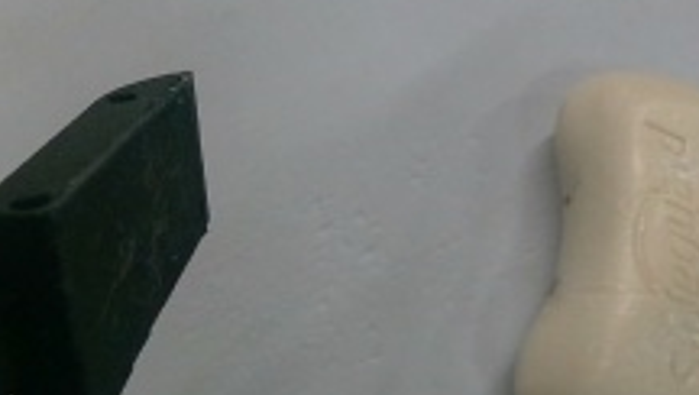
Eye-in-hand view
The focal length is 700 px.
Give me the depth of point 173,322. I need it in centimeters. Approximately 16.7 centimeters.
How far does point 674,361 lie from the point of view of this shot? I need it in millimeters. 137 millimeters.
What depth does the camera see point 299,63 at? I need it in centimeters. 18.9 centimeters.
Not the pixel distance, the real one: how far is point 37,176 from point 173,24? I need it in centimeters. Around 12.1 centimeters, point to point.
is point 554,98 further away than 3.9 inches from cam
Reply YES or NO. YES.
